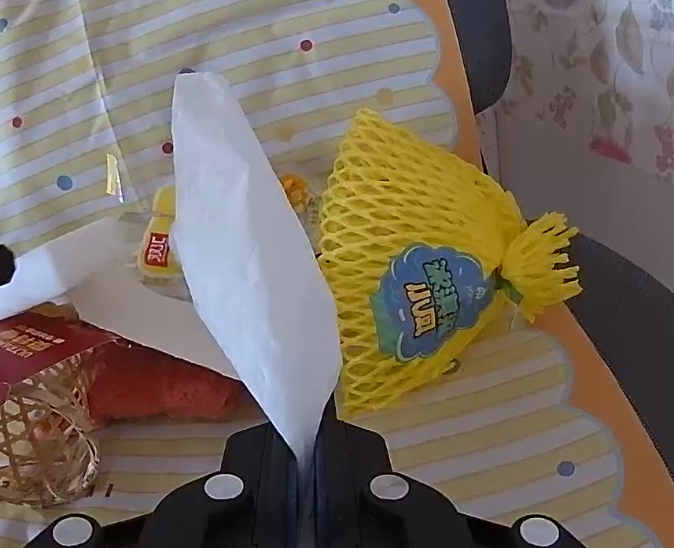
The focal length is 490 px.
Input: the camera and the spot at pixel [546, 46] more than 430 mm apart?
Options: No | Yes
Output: Yes
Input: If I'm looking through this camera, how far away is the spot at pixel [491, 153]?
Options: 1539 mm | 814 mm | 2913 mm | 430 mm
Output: 814 mm
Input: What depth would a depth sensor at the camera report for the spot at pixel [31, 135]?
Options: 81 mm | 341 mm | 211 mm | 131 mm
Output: 341 mm
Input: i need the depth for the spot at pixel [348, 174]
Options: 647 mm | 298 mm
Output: 298 mm
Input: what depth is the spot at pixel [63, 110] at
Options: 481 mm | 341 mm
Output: 341 mm
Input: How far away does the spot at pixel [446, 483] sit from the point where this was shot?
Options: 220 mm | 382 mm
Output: 220 mm
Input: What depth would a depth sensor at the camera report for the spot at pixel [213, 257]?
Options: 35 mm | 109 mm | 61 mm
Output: 109 mm
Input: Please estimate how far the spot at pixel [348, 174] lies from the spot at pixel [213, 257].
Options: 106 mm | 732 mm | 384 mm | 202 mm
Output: 202 mm
